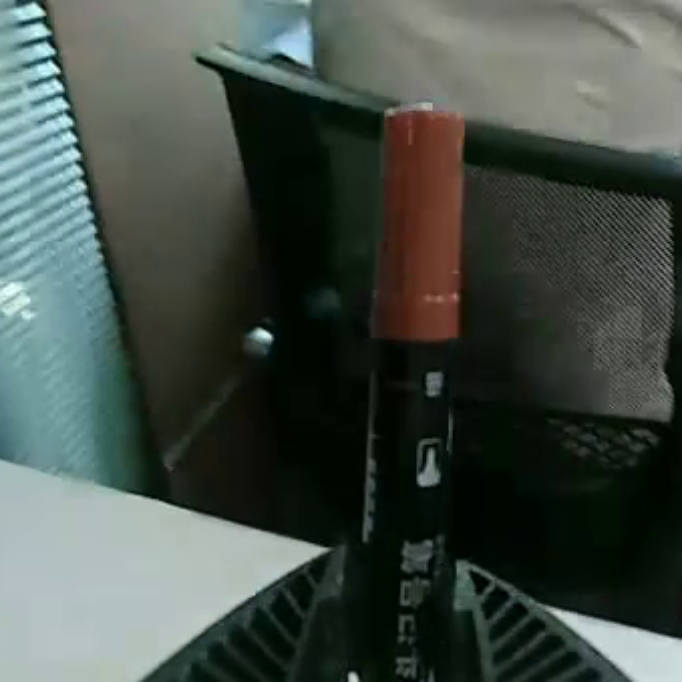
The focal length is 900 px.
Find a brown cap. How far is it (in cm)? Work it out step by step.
Pixel: (419, 272)
Edges: (414, 338), (424, 107)
Size in pixels = √((424 − 414)² + (338 − 107)²) = 231 px
Physical size ≈ 3.1 cm
Depth = focal length × physical size ÷ size in pixels = 900 × 3.1 ÷ 231 = 12.1 cm
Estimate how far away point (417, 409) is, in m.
0.13
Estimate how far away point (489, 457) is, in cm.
81.5
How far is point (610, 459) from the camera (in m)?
0.80
